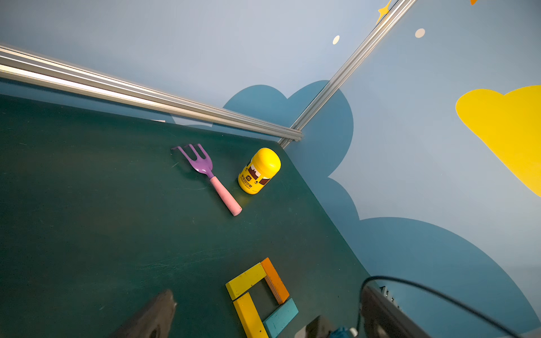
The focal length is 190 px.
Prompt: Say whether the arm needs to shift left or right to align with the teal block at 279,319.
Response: right

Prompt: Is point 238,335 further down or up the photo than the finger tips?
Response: down

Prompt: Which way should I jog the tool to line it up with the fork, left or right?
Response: left

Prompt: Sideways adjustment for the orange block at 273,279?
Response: 1.2 cm right

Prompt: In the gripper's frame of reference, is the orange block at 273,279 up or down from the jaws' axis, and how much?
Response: 25.9 cm down

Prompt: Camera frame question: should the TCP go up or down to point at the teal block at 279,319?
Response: down

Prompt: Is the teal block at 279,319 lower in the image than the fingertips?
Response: yes

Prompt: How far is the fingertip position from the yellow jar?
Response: approx. 36.5 cm

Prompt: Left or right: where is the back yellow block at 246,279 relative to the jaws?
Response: left

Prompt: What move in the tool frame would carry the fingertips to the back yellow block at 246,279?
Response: 3.8 cm left, 22.5 cm down, 17.4 cm forward

